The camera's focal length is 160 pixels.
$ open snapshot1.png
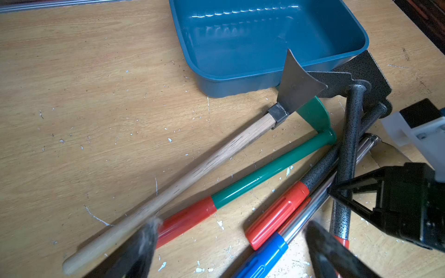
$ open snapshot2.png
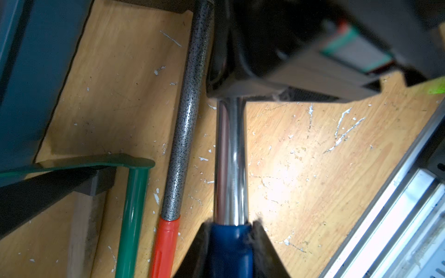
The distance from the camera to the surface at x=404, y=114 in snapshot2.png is 7 inches.
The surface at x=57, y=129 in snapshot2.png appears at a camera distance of 8 inches.
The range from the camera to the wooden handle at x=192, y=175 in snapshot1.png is 9 inches.
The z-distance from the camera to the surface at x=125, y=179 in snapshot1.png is 9 inches.
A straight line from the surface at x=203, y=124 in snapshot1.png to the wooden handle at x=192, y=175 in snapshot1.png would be 4 inches long.
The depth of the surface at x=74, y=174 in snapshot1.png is 9 inches.
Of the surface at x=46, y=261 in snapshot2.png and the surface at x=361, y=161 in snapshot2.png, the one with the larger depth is the surface at x=46, y=261 in snapshot2.png.
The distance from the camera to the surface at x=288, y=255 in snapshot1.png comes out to 9 inches.
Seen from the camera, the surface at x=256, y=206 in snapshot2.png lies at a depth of 8 inches.
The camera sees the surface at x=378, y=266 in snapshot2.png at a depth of 8 inches.
